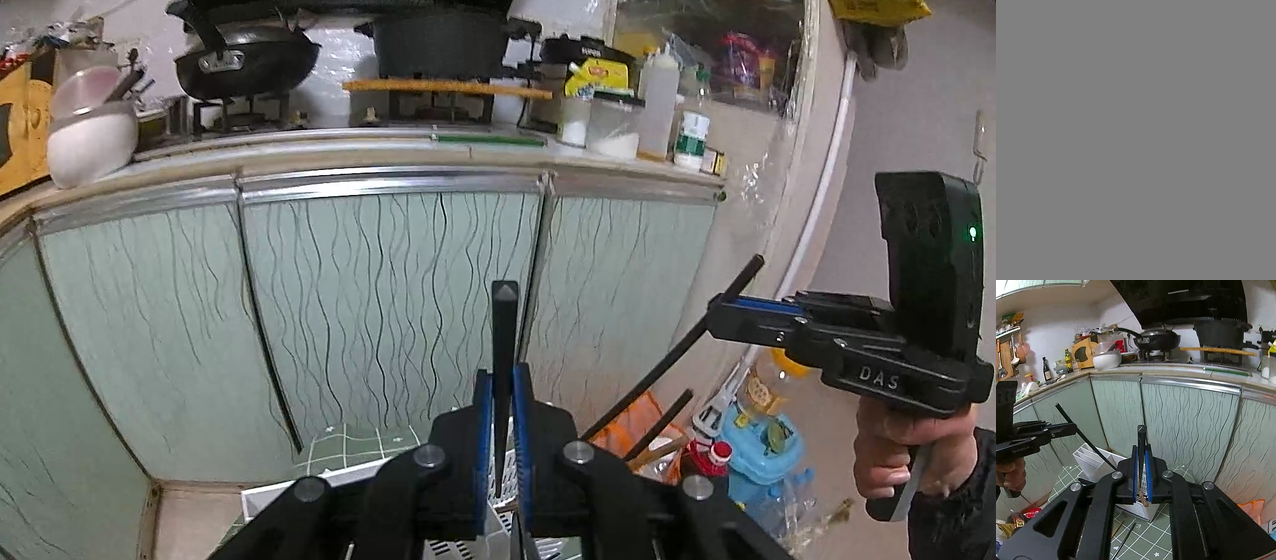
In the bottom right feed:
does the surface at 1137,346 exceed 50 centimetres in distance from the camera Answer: yes
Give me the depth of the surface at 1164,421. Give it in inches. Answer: ~25.1 inches
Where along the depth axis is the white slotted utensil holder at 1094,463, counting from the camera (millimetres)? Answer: ~306 millimetres
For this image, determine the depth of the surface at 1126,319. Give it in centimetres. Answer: ~108.2 centimetres
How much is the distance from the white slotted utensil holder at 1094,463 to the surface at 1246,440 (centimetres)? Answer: ~53.6 centimetres
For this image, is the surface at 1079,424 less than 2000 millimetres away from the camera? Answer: yes
